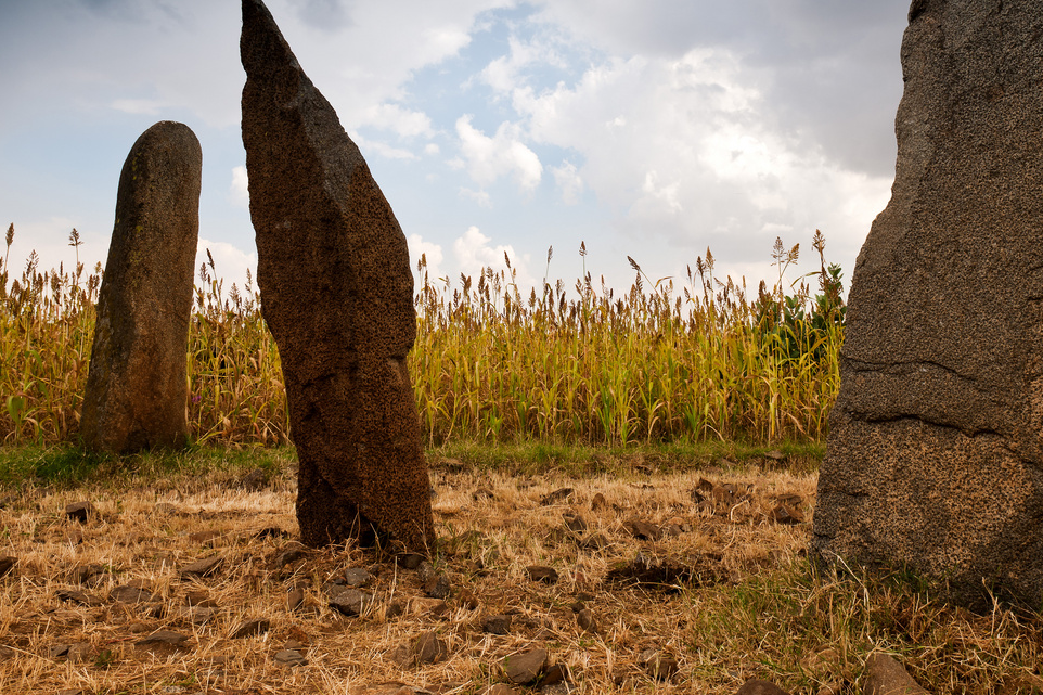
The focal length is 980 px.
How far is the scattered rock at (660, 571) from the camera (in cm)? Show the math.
Endpoints: (611, 567), (715, 579)
Physical size ≈ 39.2 cm
Size in the image = √((715 − 611)² + (579 − 567)²) = 105 px
Depth = focal length × physical size ÷ size in the image = 980 × 39.2 ÷ 105 = 365.9 cm
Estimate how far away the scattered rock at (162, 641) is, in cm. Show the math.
Endpoints: (134, 643), (189, 639)
Physical size ≈ 17.0 cm
Size in the image = √((189 − 134)² + (643 − 639)²) = 55 px
Depth = focal length × physical size ÷ size in the image = 980 × 17.0 ÷ 55 = 302.9 cm
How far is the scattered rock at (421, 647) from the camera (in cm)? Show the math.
Endpoints: (388, 657), (446, 642)
Physical size ≈ 18.0 cm
Size in the image = √((446 − 388)² + (657 − 642)²) = 60 px
Depth = focal length × physical size ÷ size in the image = 980 × 18.0 ÷ 60 = 294.0 cm
